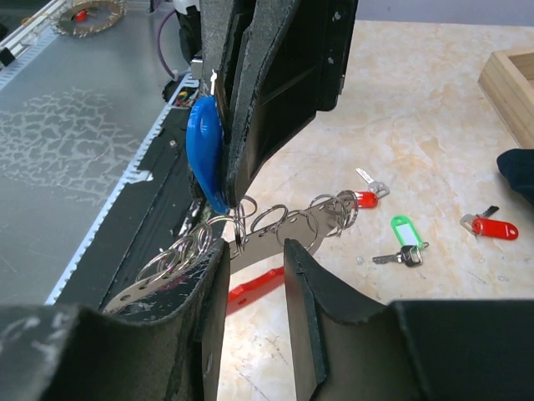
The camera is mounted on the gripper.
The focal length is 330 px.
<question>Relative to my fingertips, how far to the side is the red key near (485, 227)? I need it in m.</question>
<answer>Right 0.249 m.</answer>
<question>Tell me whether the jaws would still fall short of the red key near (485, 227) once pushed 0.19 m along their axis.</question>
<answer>No.</answer>
